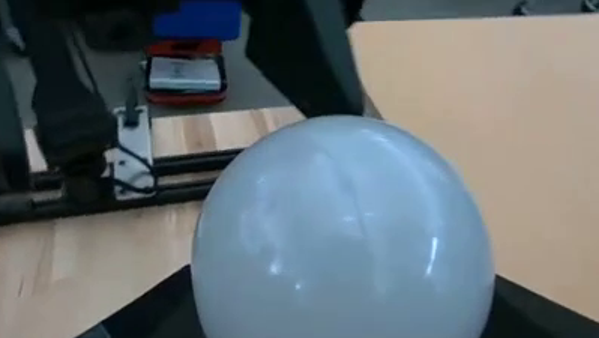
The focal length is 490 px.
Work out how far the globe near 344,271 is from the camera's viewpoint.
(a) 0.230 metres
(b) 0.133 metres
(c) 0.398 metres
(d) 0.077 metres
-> (d) 0.077 metres
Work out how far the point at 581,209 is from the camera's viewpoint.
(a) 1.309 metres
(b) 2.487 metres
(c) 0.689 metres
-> (c) 0.689 metres
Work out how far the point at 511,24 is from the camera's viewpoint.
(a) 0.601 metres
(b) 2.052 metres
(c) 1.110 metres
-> (c) 1.110 metres
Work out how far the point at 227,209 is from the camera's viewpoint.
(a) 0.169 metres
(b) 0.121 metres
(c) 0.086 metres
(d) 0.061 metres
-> (c) 0.086 metres
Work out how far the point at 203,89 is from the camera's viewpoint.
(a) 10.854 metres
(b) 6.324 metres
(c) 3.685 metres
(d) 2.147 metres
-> (d) 2.147 metres
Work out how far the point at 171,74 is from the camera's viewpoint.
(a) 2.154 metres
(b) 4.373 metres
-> (a) 2.154 metres
